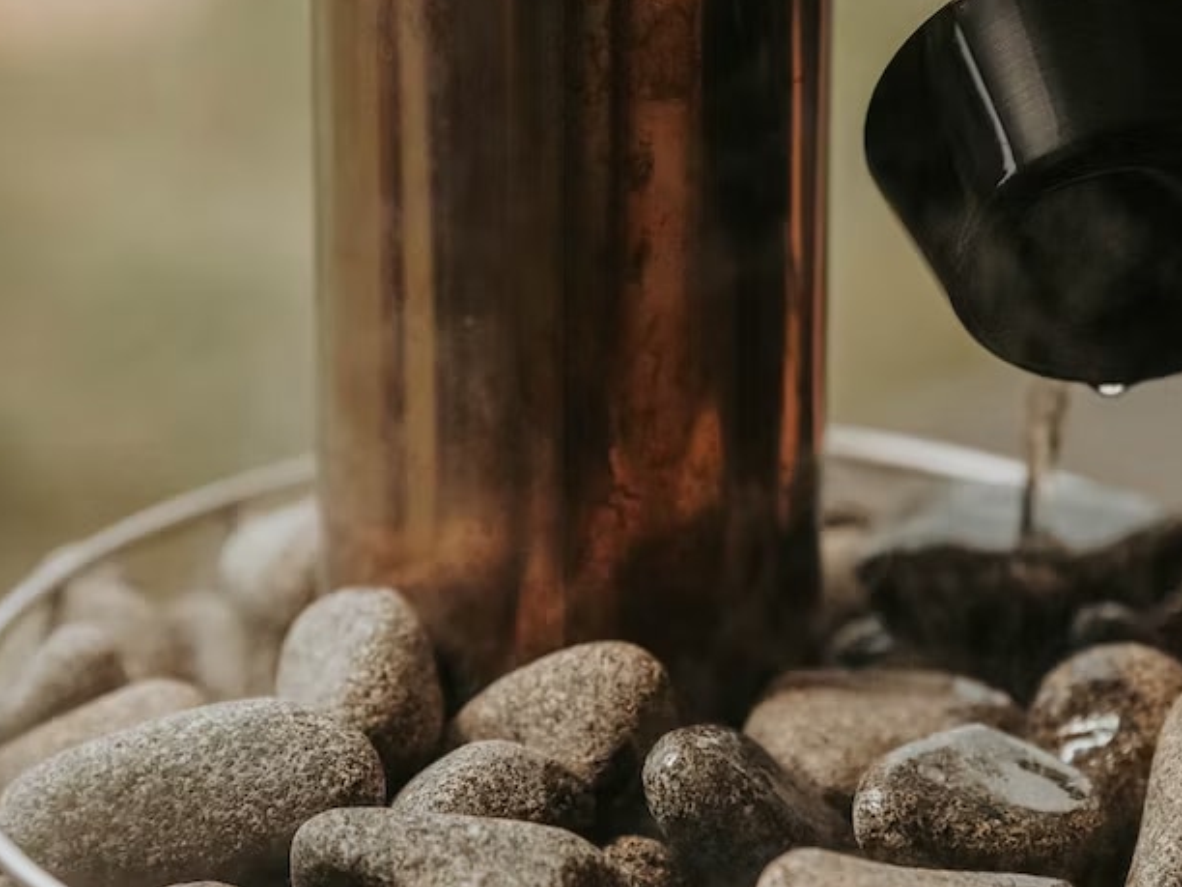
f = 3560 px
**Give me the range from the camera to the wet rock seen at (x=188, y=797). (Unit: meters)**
0.814 m

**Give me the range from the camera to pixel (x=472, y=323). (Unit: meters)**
0.886 m

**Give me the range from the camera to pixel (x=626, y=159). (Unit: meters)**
0.868 m

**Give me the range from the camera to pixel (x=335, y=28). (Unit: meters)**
0.881 m

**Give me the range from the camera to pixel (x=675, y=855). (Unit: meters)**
0.808 m

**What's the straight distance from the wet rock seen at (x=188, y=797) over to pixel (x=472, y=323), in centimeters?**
14.7 cm

